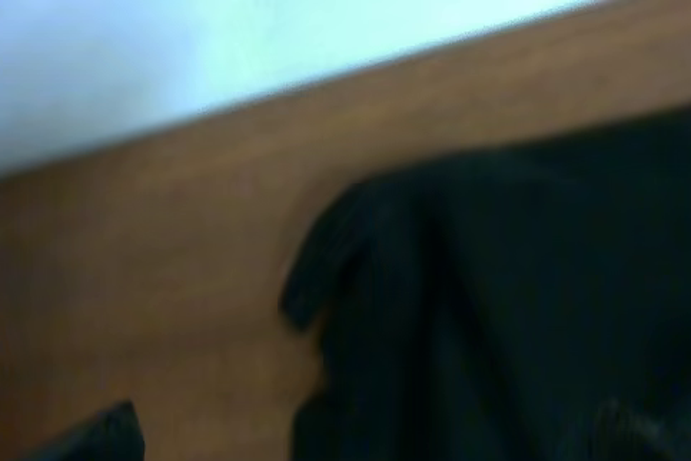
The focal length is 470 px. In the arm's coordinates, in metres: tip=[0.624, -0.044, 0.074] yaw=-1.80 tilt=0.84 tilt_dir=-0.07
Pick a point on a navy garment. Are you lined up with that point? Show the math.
Navy garment: at (542, 278)
Spot straight below the gripper: (403, 429)
Offset right in the image ≈ 0.055 m
Offset up in the image ≈ 0.055 m
Image right, in the arm's axes = (cos(yaw), sin(yaw)) = (cos(-1.80), sin(-1.80)) = (-0.227, -0.974)
Image up, in the arm's axes = (-sin(yaw), cos(yaw)) = (0.974, -0.227)
Move = offset right × image right + offset up × image up = 0.055 × (-0.227, -0.974) + 0.055 × (0.974, -0.227) = (0.041, -0.066) m
New position = tip + move = (0.624, -0.044) + (0.041, -0.066) = (0.665, -0.110) m
Distance to move = √(0.041² + (-0.066)²) = 0.078 m
Lined up (within 0.02 m)? 0.078 ≥ 0.02, so no
